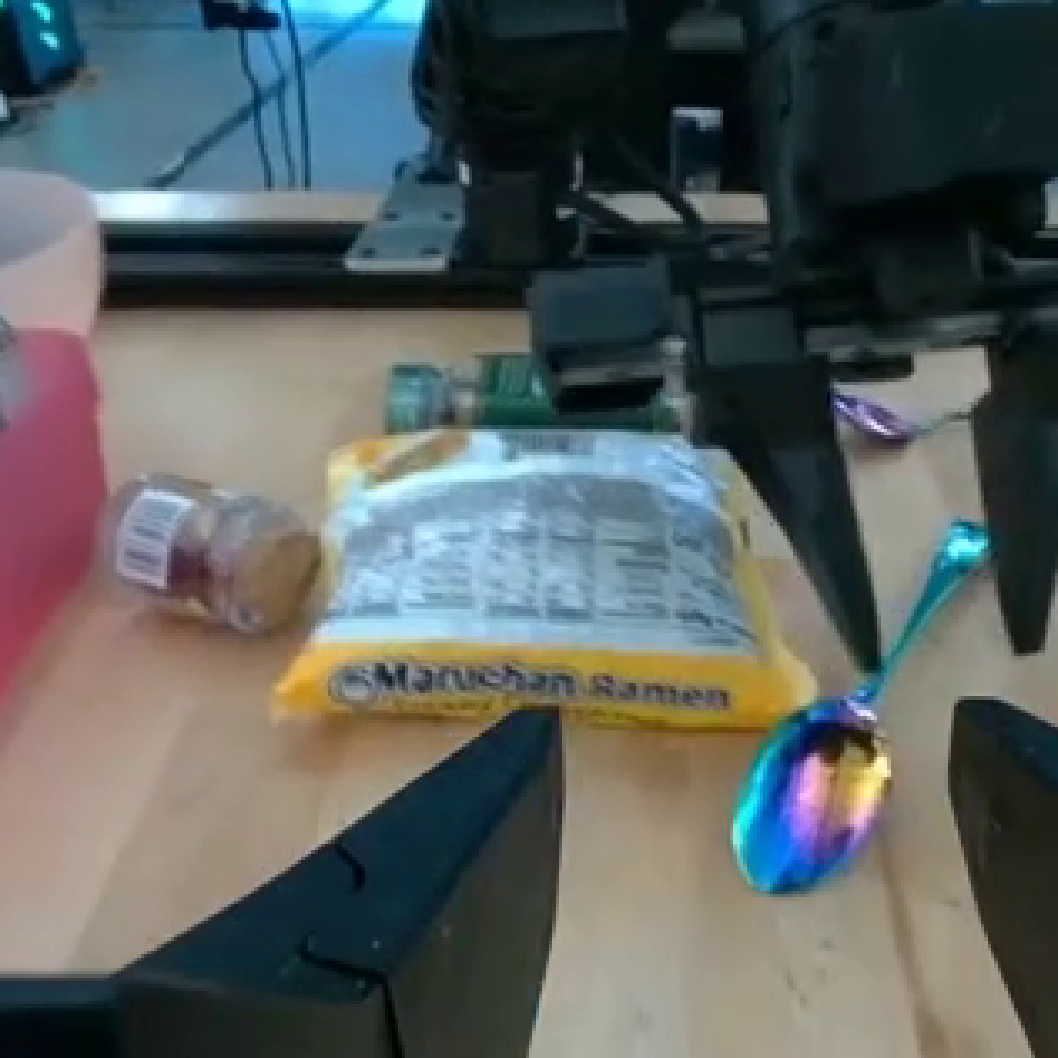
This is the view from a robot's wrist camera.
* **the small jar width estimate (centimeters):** 3.8
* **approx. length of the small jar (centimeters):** 6.0
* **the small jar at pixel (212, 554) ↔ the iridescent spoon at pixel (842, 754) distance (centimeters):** 18.8
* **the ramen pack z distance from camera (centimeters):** 29.3
